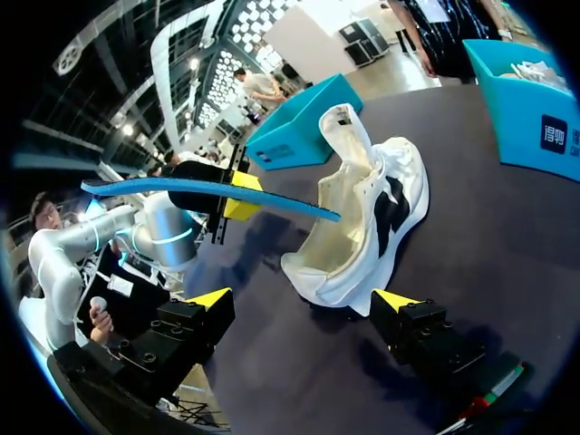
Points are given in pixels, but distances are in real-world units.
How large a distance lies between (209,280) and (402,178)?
614 millimetres

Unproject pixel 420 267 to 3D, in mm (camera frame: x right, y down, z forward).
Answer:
(145, 55, 198)

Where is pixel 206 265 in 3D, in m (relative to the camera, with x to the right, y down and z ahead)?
(-0.373, 0.167, 0.657)

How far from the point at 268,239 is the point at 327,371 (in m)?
0.33

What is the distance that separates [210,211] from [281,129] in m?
0.31

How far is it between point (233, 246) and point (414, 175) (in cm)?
53.0

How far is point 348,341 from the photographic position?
0.20m

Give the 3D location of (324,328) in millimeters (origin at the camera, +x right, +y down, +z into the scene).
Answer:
(31, 148, 238)

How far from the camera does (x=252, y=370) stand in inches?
10.29

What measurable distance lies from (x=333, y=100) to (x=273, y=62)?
6559mm

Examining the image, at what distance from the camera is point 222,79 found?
4.87 meters

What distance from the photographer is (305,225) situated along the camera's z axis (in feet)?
1.29

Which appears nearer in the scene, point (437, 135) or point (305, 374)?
point (305, 374)

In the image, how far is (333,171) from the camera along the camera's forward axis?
0.43 metres

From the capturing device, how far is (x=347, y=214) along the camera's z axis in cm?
22.9

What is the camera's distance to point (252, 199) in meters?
0.13

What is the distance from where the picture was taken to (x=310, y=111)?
16.63 inches

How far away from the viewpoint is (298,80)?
5.00m

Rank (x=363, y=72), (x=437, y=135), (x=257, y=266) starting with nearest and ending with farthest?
(x=437, y=135) → (x=257, y=266) → (x=363, y=72)

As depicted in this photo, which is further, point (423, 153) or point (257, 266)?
point (257, 266)

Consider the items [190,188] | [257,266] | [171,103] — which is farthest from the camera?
[171,103]

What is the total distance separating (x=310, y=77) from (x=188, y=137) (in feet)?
16.01

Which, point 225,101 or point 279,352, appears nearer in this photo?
point 279,352
